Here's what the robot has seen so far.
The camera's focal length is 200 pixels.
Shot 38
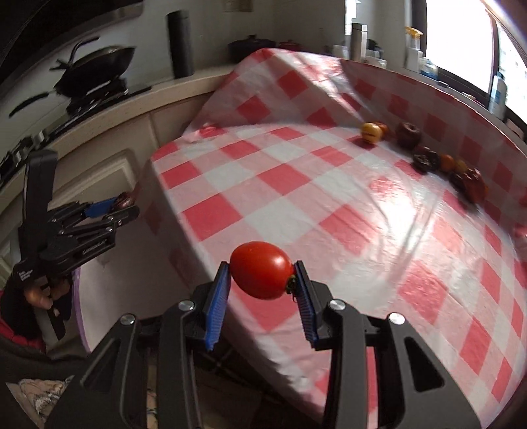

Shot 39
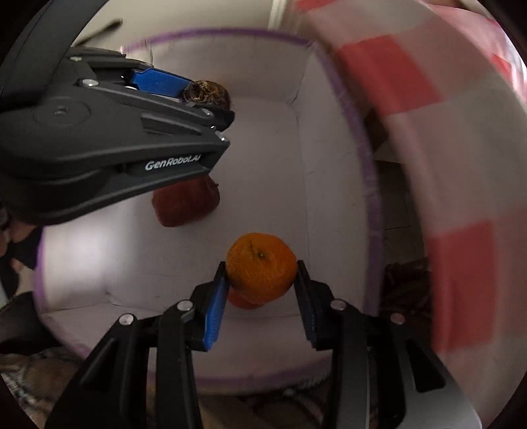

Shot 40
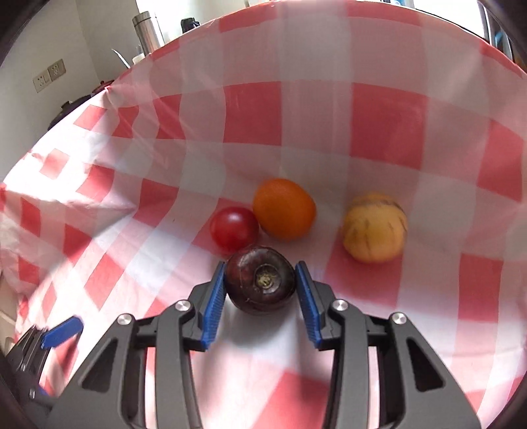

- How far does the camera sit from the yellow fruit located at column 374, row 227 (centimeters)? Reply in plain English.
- From the lens, the yellow fruit located at column 374, row 227 is about 10.8 cm away.
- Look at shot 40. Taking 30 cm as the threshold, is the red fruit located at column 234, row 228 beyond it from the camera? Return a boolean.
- false
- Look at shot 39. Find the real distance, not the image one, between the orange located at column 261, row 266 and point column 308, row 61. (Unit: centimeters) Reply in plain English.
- A straight line from the orange located at column 261, row 266 to point column 308, row 61 would be 24.8 cm long.
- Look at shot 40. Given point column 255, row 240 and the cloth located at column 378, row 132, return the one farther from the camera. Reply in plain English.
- Between point column 255, row 240 and the cloth located at column 378, row 132, the greater distance from the camera belongs to point column 255, row 240.
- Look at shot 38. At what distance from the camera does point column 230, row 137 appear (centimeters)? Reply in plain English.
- The camera sees point column 230, row 137 at a depth of 37.9 cm.
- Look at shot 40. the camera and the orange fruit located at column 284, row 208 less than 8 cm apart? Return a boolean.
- false
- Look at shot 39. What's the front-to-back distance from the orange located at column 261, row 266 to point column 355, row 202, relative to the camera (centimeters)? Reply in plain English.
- From the camera, point column 355, row 202 is more distant than the orange located at column 261, row 266 by 5.6 cm.
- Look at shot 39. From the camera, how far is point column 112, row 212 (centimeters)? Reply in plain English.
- From where the picture was taken, point column 112, row 212 is about 20.5 cm away.
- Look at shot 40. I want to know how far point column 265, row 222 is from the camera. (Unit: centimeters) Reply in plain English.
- From the lens, point column 265, row 222 is about 14.5 cm away.
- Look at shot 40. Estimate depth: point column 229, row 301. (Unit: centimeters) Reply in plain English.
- The estimated depth of point column 229, row 301 from the camera is 13.3 cm.
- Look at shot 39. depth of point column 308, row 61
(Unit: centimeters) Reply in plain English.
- Point column 308, row 61 has a depth from the camera of 19.6 cm.
